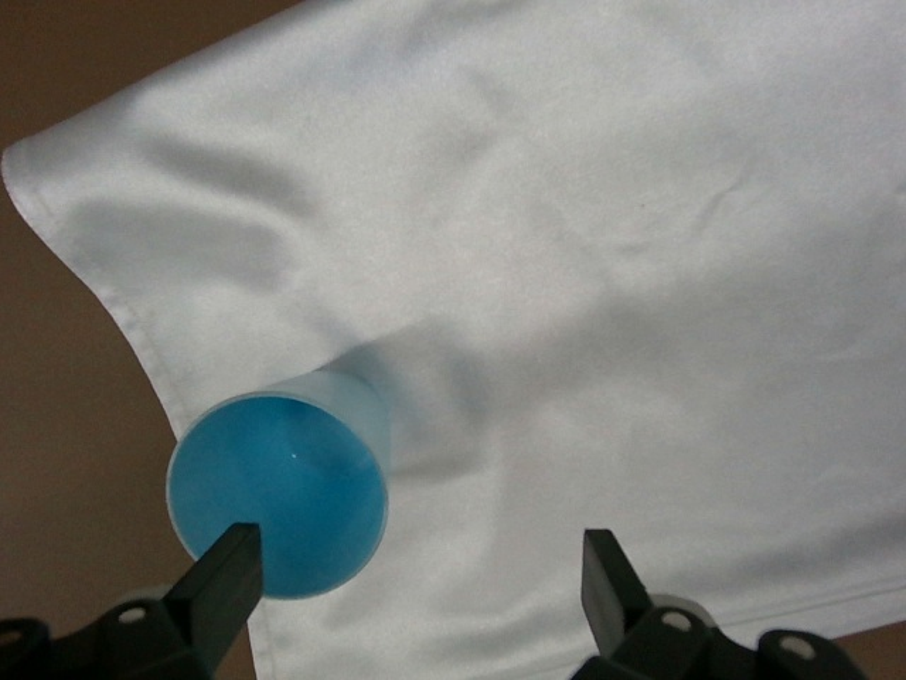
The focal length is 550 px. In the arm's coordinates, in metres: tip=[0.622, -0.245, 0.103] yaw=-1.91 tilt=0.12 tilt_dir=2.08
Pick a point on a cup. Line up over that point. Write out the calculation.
Cup: at (288, 456)
Spot straight below the gripper: (453, 438)
Gap right in the image ~ -0.080 m
Gap up in the image ~ -0.008 m
Image right, in the arm's axes = (cos(yaw), sin(yaw)) = (cos(-1.91), sin(-1.91)) = (-0.333, -0.943)
Image up, in the arm's axes = (-sin(yaw), cos(yaw)) = (0.943, -0.333)
Move = gap right * image right + gap up * image up = -0.080 * (-0.333, -0.943) + (-0.008) * (0.943, -0.333) = (0.019, 0.078) m
Target = tip + move = (0.622, -0.245) + (0.019, 0.078) = (0.641, -0.167) m
Distance to move = sqrt(0.019**2 + 0.078**2) = 0.080 m
Lined up to begin with (within 0.02 m)? 0.080 >= 0.02, so no
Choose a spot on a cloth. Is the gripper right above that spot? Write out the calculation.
Cloth: at (596, 233)
Spot straight below the gripper: (453, 438)
Gap right in the image ~ 0.066 m
Gap up in the image ~ 0.094 m
Image right, in the arm's axes = (cos(yaw), sin(yaw)) = (cos(-1.91), sin(-1.91)) = (-0.333, -0.943)
Image up, in the arm's axes = (-sin(yaw), cos(yaw)) = (0.943, -0.333)
Move = gap right * image right + gap up * image up = 0.066 * (-0.333, -0.943) + 0.094 * (0.943, -0.333) = (0.067, -0.094) m
Target = tip + move = (0.622, -0.245) + (0.067, -0.094) = (0.689, -0.339) m
Distance to move = sqrt(0.067**2 + (-0.094)**2) = 0.115 m
Lined up (within 0.02 m)? 0.115 >= 0.02, so no
